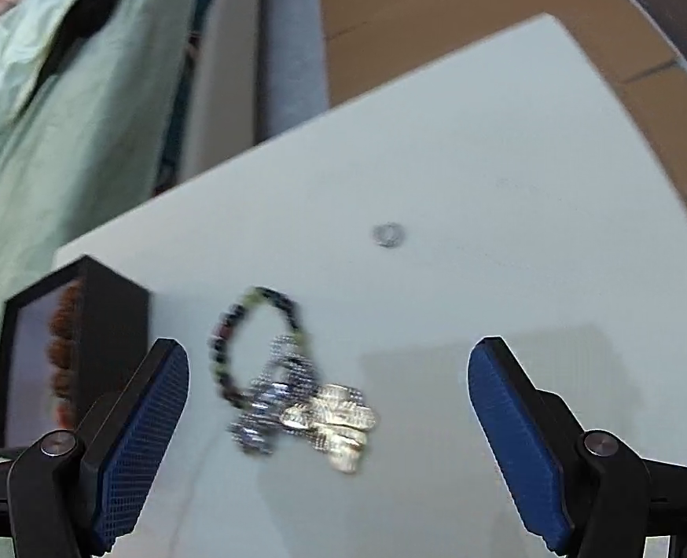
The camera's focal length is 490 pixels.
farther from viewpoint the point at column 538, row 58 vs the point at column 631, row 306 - The point at column 538, row 58
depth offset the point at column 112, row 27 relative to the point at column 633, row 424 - 46.3 cm
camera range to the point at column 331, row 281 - 24.9 cm
